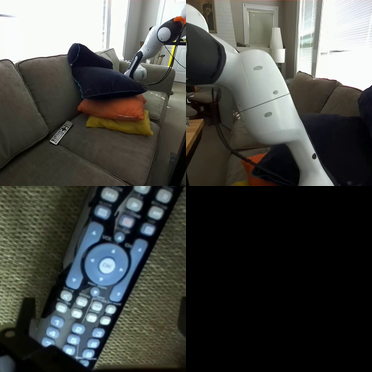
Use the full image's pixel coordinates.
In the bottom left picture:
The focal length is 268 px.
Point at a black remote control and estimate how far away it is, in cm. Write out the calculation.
Pixel: (93, 297)
Endpoints: (74, 229), (144, 264)
Span in pixels = √((144 − 74)² + (264 − 229)²) = 78 px
Physical span ≈ 4.7 cm
Distance from the camera = focal length × physical span ÷ span in pixels = 268 × 4.7 ÷ 78 = 16.1 cm
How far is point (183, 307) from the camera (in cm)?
15.6
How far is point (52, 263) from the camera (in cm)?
17.7
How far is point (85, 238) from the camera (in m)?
0.156
